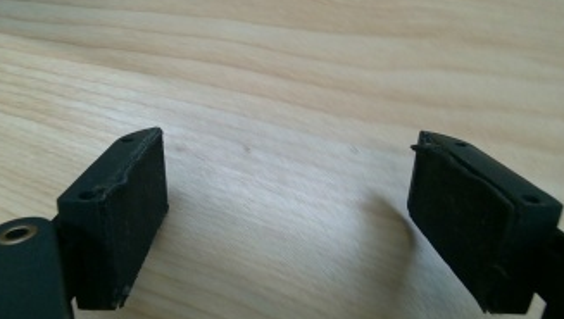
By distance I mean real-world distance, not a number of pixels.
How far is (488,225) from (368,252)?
40 millimetres

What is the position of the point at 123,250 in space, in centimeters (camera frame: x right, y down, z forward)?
(-2.9, 1.6, 6.6)

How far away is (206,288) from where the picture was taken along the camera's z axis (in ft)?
0.31

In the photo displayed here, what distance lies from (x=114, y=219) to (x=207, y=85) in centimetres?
7.0

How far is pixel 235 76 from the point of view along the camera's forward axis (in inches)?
4.96

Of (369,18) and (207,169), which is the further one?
(369,18)

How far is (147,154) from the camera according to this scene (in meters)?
0.08

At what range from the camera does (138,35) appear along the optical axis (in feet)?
0.42

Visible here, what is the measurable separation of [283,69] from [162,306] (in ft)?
0.27

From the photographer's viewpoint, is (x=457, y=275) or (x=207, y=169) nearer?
(x=457, y=275)

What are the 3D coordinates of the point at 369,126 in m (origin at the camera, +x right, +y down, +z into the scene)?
(0.028, -0.011, 0.123)

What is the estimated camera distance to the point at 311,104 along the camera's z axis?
12.5 cm

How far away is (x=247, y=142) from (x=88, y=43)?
0.07 metres

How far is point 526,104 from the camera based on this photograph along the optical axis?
0.14m

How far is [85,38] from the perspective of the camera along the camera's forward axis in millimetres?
126

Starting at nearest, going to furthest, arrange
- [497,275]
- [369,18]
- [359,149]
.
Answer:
1. [497,275]
2. [359,149]
3. [369,18]

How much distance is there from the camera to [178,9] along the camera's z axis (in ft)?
0.45

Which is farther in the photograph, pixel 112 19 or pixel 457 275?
pixel 112 19

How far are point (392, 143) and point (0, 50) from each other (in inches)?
5.30

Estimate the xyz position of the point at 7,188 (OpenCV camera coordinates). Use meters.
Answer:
(-0.077, 0.008, 0.100)

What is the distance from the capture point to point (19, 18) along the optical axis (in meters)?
0.13

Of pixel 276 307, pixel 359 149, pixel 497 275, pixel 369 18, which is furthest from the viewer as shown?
pixel 369 18
